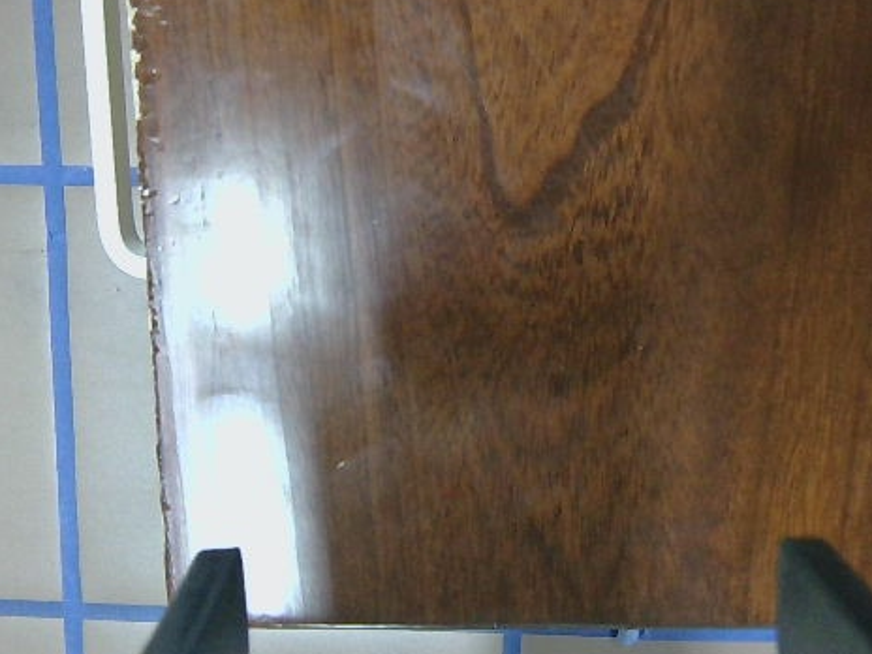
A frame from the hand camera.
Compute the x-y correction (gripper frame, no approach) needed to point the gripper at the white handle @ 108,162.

12.1 centimeters left; 7.1 centimeters up.

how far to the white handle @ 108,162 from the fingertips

Approximately 19.3 centimeters.

